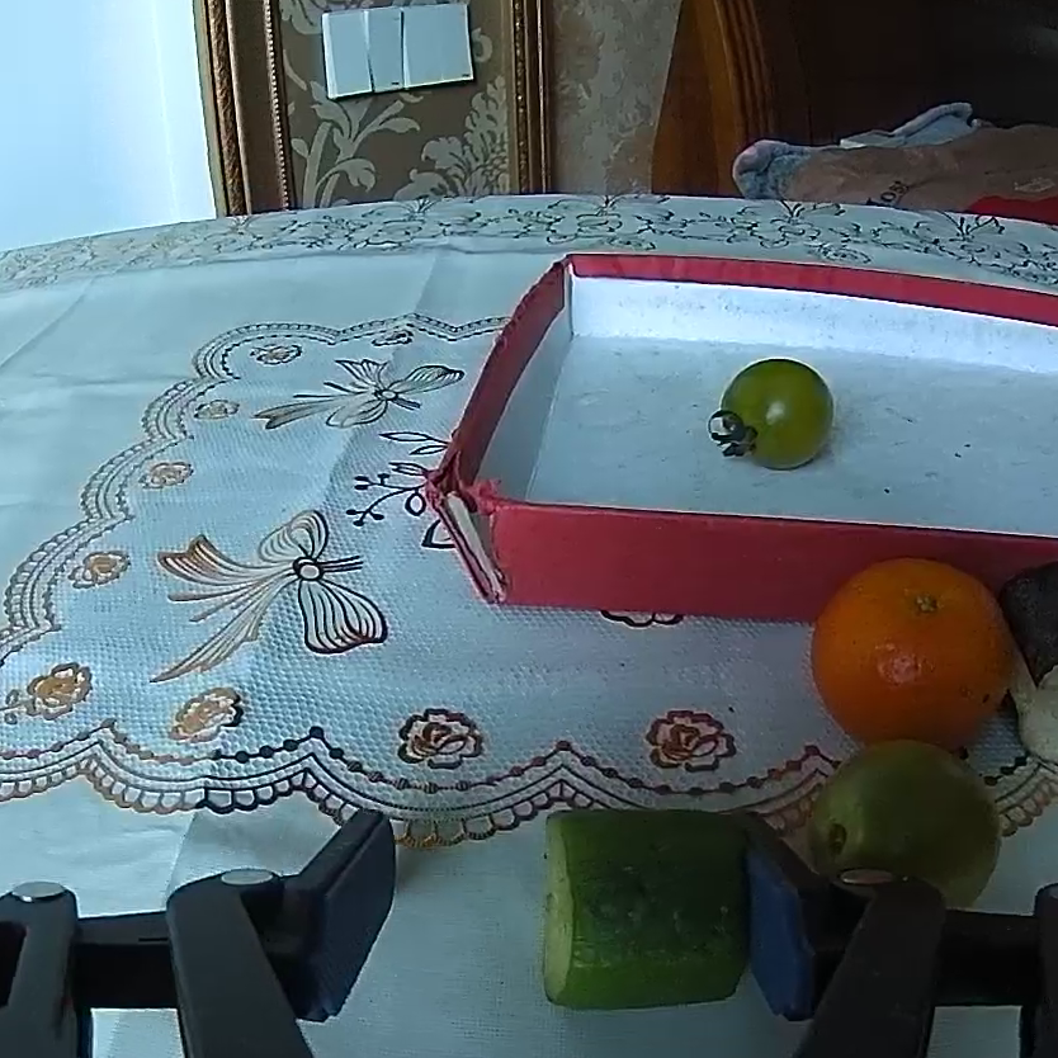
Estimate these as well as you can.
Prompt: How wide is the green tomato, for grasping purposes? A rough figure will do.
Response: Approximately 3 centimeters.

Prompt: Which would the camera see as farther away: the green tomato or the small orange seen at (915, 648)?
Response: The farther one is the green tomato.

